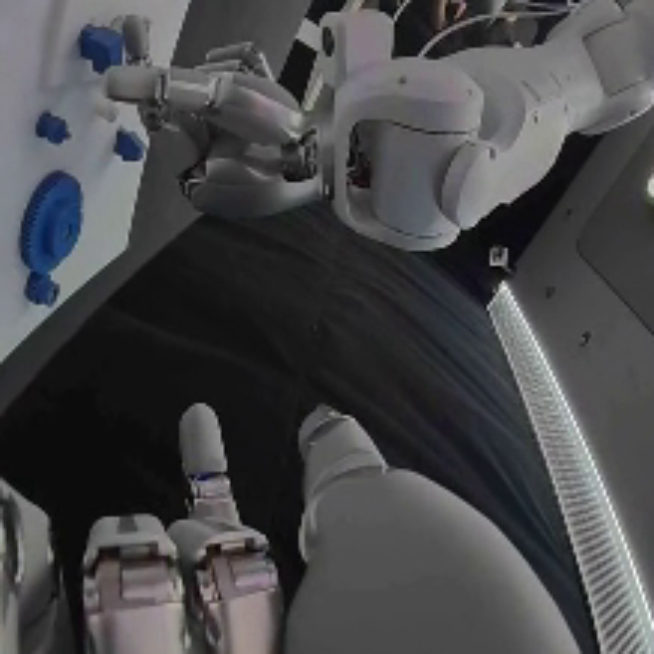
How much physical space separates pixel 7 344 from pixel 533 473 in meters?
1.970

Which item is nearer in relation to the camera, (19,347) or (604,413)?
(19,347)

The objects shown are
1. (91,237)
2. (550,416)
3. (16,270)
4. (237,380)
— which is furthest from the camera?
(550,416)

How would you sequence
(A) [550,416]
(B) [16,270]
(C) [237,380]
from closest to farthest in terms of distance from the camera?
1. (B) [16,270]
2. (C) [237,380]
3. (A) [550,416]

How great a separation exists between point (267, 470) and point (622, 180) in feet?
9.335

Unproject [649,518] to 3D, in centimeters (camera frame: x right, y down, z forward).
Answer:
(131.6, 51.2, 124.3)

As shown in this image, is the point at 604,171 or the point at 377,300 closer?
the point at 377,300

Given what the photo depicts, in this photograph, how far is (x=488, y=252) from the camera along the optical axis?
347.3cm

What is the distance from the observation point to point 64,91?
21.8cm

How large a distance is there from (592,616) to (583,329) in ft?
4.598

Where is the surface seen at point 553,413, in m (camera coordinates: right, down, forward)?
(1.244, 0.314, 1.998)

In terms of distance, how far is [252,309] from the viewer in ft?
4.013

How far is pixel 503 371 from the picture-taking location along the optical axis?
8.022 feet

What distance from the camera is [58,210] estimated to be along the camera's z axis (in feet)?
0.775

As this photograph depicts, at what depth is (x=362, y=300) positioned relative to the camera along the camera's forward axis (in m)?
1.778

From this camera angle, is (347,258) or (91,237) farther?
(347,258)

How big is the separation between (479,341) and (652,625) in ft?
5.578

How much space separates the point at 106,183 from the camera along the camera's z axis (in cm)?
31.3

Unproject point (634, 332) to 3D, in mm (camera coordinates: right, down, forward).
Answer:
(1579, -81, 1776)

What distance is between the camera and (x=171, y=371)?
34.00 inches

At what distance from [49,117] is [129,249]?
22.7 centimetres

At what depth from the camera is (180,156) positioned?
46.9 centimetres

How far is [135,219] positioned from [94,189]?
0.117 metres
